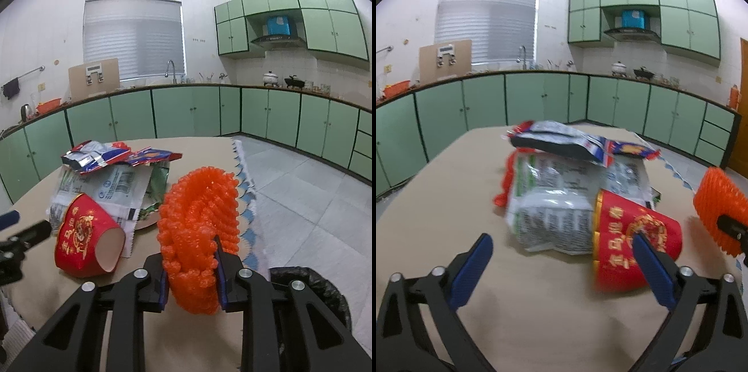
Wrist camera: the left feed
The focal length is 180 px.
**Question:** How far away does the black bag at (321, 289) sit from the point where this was shot? Report lengths in m. No need to be exact. Number only.
**Answer:** 0.3

**Question:** Please identify which of the red paper cup at (86, 240) and the spot at pixel (304, 116) is nearest the camera.
**Answer:** red paper cup at (86, 240)

**Question:** From where this photo was taken, how far away is the spot at pixel (184, 76)? Report lengths in m. No need to be exact. Number only.
**Answer:** 2.2

**Question:** In this picture, how far from the camera is the spot at pixel (118, 129)? Report lengths in m. No need to be exact. Number only.
**Answer:** 1.6

**Question:** Say which is more distant from the camera: the spot at pixel (298, 114) or the spot at pixel (203, 73).
**Answer:** spot at pixel (203, 73)

**Question:** camera to the spot at pixel (286, 104) distance pls
Report lengths in m. No need to be exact. Number only.
**Answer:** 1.7

**Question:** I want to know how far the spot at pixel (278, 252) is from the camera. Report lengths in m. No need to be exact. Number only.
**Answer:** 0.7

